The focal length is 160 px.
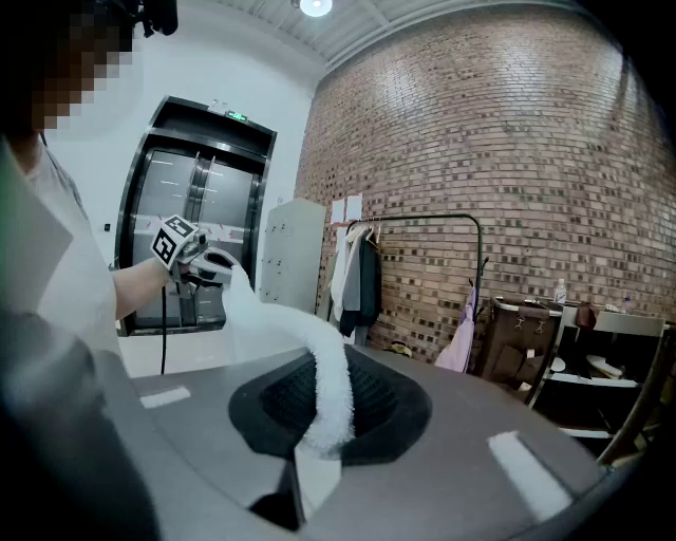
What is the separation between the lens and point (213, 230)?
2024 millimetres

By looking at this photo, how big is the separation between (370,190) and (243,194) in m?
2.046

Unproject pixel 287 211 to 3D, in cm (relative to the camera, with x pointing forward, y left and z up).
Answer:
(188.7, 61.3, 69.9)

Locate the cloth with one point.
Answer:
(327, 386)

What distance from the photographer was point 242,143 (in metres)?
1.985

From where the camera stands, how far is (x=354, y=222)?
1.430m

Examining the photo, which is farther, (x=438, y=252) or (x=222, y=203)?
(x=222, y=203)

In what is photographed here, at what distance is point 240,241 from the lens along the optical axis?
233.6cm

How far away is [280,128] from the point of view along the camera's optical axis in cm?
227.8

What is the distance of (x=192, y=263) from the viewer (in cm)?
24.3

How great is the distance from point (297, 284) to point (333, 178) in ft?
4.845

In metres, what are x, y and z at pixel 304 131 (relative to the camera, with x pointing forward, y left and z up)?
(2.634, 0.654, 2.775)

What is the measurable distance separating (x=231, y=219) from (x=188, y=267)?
251.2 cm

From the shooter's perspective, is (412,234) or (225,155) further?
(225,155)

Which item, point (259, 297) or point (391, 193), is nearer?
point (391, 193)

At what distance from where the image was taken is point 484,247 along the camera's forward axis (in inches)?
34.24

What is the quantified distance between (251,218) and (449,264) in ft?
9.061

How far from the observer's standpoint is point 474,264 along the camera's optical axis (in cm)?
91.5
